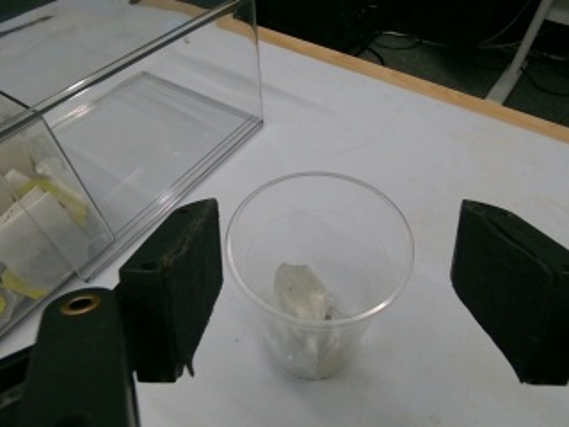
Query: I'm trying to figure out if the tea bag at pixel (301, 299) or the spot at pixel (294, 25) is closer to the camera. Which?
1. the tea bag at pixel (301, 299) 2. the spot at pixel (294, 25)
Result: 1. the tea bag at pixel (301, 299)
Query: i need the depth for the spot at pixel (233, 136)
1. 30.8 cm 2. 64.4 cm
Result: 1. 30.8 cm
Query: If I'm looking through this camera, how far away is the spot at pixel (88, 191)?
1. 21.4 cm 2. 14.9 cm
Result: 1. 21.4 cm
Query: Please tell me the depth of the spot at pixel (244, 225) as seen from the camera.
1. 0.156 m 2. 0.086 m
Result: 1. 0.156 m
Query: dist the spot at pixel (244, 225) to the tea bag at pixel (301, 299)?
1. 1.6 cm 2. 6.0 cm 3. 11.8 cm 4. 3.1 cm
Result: 2. 6.0 cm
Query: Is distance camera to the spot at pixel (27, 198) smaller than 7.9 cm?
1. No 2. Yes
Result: 1. No
